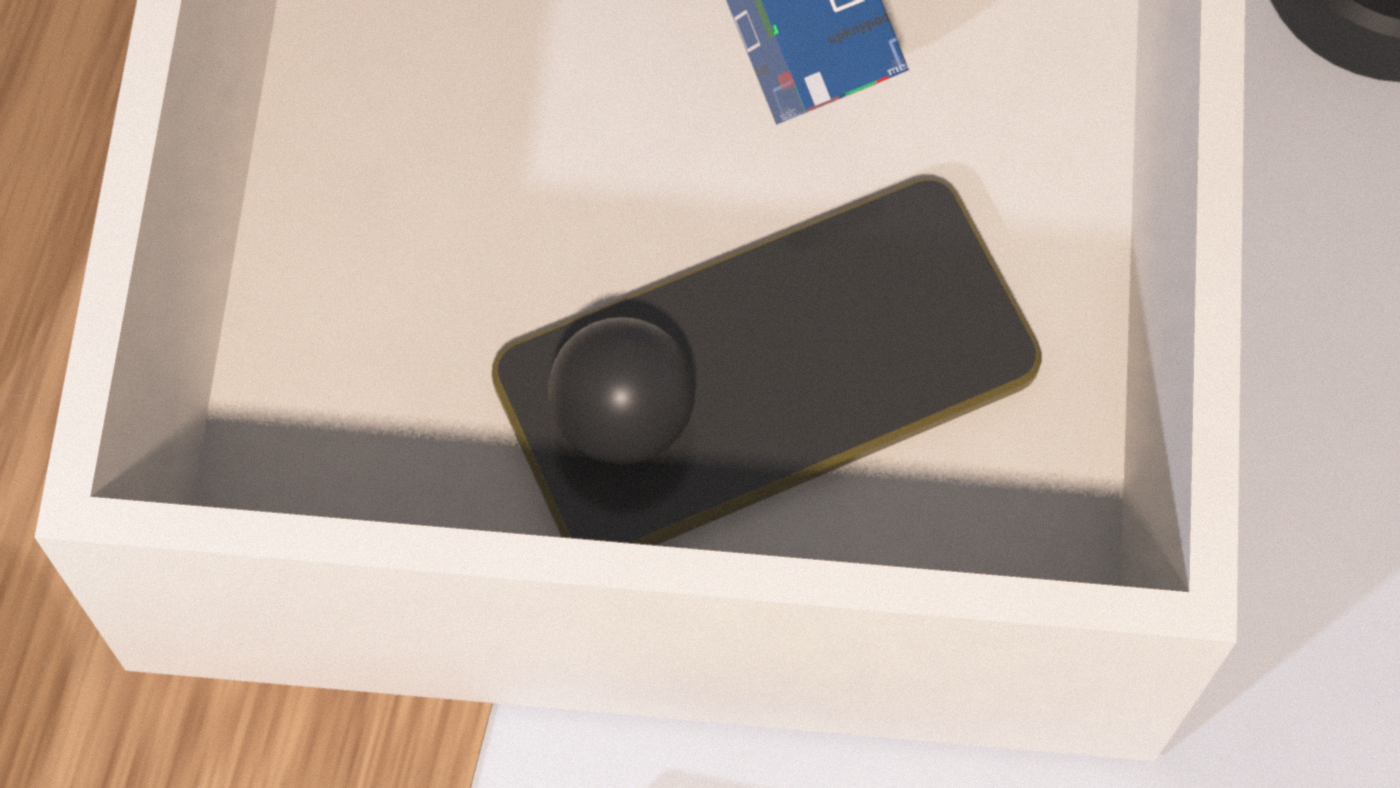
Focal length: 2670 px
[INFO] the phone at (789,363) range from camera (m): 0.80
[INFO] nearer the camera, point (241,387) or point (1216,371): point (1216,371)
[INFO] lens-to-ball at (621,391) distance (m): 0.76
